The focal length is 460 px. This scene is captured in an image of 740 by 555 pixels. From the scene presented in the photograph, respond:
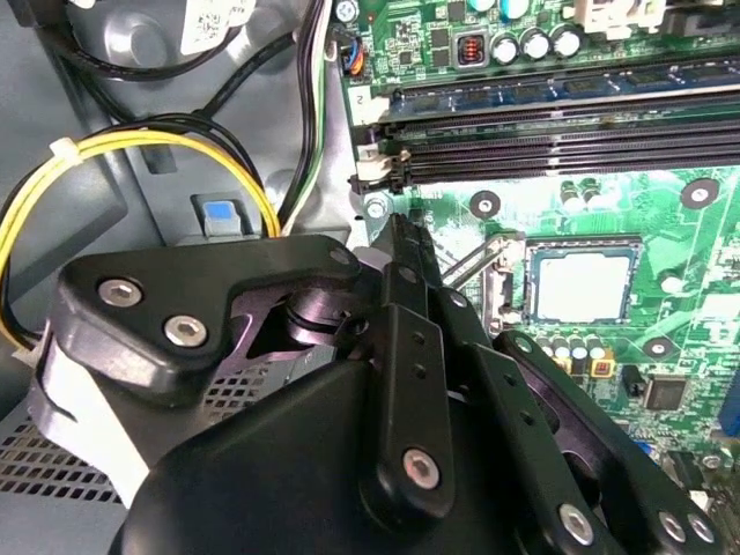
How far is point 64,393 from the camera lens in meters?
0.073

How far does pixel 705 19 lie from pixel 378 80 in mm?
94

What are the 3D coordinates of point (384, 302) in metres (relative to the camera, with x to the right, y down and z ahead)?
(0.004, 0.006, 0.108)

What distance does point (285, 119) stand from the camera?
0.184 meters

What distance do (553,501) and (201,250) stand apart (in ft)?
0.250

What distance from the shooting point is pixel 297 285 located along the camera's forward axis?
102mm

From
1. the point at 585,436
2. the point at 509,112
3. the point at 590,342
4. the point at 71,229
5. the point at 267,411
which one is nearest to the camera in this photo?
the point at 267,411

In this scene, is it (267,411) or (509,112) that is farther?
(509,112)

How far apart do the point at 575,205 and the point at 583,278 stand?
3.4 cm

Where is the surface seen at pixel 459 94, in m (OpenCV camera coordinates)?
(0.028, -0.056, 0.142)

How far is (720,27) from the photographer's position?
11.6cm

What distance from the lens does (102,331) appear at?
0.065 m

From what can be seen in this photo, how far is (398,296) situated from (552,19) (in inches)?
3.93

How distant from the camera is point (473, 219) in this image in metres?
0.185

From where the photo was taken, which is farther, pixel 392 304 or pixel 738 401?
pixel 738 401

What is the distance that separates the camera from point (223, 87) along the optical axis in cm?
17.8

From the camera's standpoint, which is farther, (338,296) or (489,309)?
(489,309)

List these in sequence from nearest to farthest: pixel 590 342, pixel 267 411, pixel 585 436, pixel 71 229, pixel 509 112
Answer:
pixel 267 411, pixel 585 436, pixel 509 112, pixel 71 229, pixel 590 342

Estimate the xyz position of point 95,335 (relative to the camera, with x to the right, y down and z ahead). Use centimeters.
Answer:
(-4.0, 0.9, 6.6)

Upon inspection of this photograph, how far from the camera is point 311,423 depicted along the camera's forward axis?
0.070 meters

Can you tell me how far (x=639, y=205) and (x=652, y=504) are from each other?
12.1cm

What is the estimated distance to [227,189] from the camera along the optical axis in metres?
0.208

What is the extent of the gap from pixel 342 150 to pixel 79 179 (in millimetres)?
106
